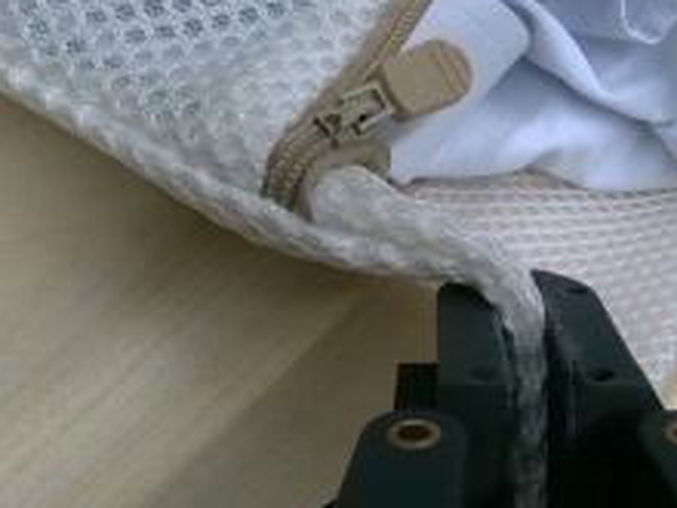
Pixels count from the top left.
[request] what depth is the beige zipper at
[reply] about 92 mm
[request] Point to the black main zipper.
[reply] not visible
